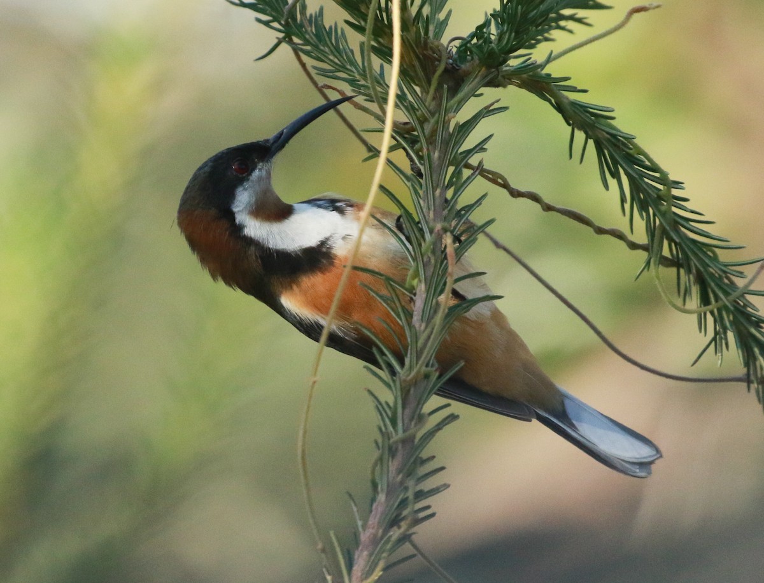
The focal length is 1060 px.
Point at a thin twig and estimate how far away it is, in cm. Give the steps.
Pixel: (600, 332)
Endpoints: (484, 231), (747, 380)
Size in the image = √((747 − 484)² + (380 − 231)²) = 302 px
Real size ≈ 5.9 cm
Depth = focal length × real size / size in the image = 1060 × 5.9 / 302 = 20.7 cm
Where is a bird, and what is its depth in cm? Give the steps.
Pixel: (314, 273)
Endpoints: (191, 178), (650, 468)
Size in the image = √((650 − 191)² + (468 − 178)²) = 543 px
Real size ≈ 13.7 cm
Depth = focal length × real size / size in the image = 1060 × 13.7 / 543 = 26.7 cm
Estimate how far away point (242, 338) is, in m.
0.255
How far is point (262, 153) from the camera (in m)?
0.275
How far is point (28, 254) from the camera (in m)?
0.246
